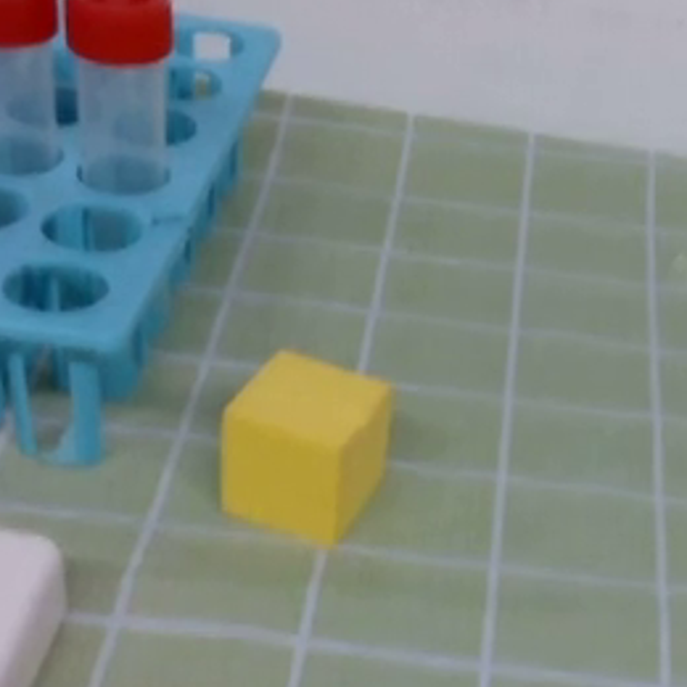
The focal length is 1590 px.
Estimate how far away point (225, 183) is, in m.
0.569
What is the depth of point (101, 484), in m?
0.453
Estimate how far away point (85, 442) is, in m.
0.454
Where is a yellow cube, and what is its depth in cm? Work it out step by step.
Pixel: (302, 442)
Opposite edges: (276, 528), (329, 362)
Span in pixels = √((329 − 276)² + (528 − 362)²) = 174 px
Physical span ≈ 4.9 cm
Depth = focal length × physical span ÷ span in pixels = 1590 × 4.9 ÷ 174 = 44.8 cm
